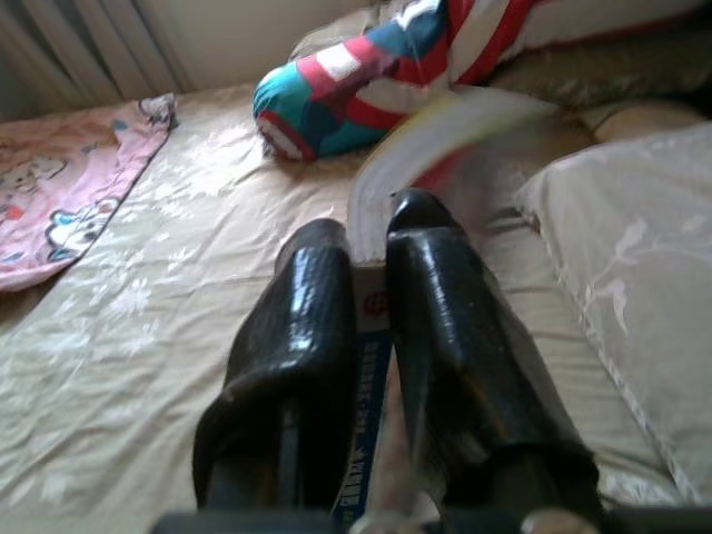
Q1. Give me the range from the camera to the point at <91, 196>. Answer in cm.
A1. 97.6 centimeters.

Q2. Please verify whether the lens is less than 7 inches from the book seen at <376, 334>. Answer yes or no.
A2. Yes.

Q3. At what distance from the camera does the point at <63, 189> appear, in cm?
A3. 102.4 centimeters.

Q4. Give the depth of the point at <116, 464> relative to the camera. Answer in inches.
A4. 19.7 inches.

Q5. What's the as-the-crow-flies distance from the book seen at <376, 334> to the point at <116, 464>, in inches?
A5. 21.3 inches.

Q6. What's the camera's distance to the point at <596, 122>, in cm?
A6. 82.2 centimeters.

